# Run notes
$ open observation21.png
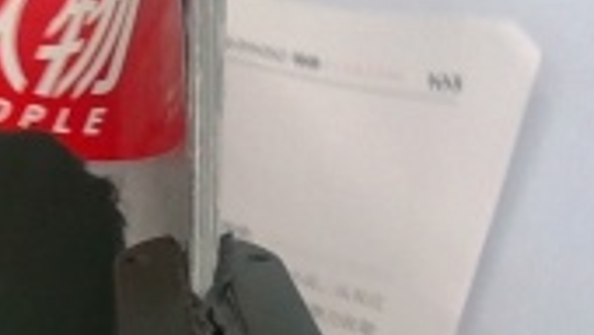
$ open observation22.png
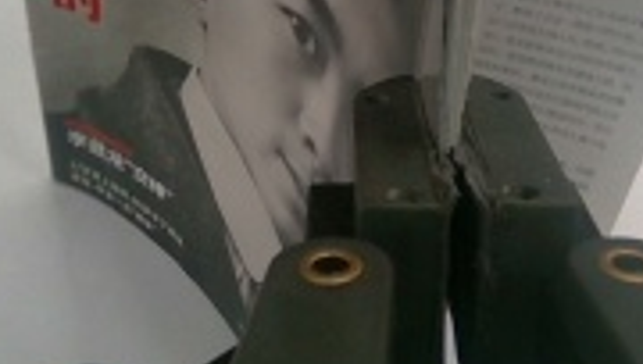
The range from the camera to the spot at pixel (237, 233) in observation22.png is twenty-four centimetres.
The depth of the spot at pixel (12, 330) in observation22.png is twenty-nine centimetres.
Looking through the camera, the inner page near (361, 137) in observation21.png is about seventeen centimetres away.
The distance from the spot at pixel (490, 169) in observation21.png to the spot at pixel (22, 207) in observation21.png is ten centimetres.
